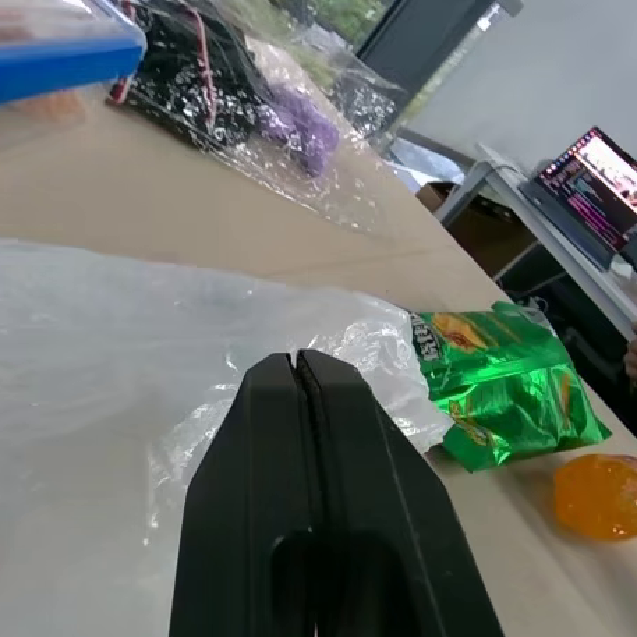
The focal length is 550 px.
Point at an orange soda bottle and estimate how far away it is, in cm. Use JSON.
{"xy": [611, 498], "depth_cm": 34.2}
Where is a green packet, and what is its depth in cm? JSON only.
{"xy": [496, 365], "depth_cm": 37.0}
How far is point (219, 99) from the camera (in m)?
0.432
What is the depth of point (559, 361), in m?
0.399
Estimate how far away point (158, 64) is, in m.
0.405
